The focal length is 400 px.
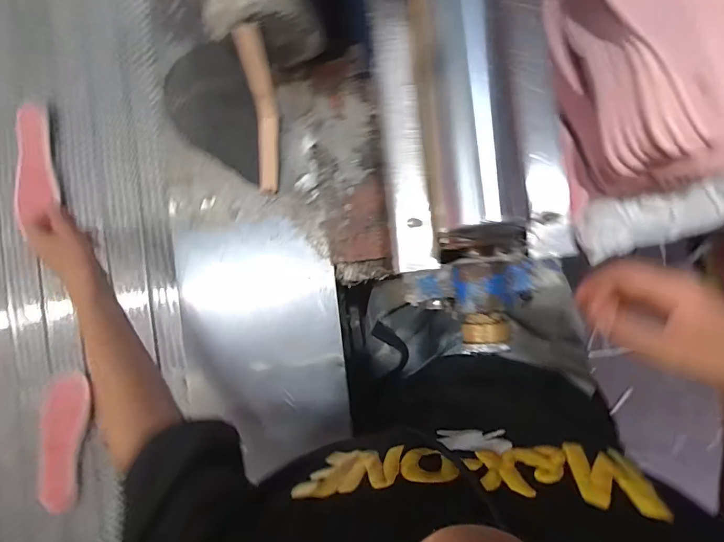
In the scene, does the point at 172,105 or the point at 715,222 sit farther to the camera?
the point at 172,105

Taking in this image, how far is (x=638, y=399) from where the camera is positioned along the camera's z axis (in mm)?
1206

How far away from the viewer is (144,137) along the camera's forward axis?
684 millimetres

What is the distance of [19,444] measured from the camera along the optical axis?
0.705 m

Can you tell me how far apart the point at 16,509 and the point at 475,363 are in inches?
31.82

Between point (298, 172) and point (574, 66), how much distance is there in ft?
1.235

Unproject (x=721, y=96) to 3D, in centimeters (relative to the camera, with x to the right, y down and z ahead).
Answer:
(35.4, -17.3, 39.4)

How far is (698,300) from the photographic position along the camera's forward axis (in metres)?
0.298

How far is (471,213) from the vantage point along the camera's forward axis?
0.238m

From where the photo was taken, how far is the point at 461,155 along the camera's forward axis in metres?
0.240

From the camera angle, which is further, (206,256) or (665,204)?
(206,256)

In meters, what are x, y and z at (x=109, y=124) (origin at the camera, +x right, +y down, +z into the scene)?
(-0.434, -0.253, 0.686)

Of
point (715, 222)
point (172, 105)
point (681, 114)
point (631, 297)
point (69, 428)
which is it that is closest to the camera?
point (631, 297)

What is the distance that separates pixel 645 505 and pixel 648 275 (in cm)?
17.0

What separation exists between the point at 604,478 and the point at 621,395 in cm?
119.2

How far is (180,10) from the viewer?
643 mm

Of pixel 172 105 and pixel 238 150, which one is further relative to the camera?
pixel 238 150

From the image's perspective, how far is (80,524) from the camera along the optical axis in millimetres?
669

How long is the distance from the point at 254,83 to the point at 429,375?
47.7cm

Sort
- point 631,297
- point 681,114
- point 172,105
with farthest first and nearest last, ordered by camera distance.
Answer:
point 172,105
point 681,114
point 631,297

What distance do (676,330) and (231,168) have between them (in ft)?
1.969

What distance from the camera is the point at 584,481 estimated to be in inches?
10.53

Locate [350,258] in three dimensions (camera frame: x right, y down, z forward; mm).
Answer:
(-17, -18, 565)
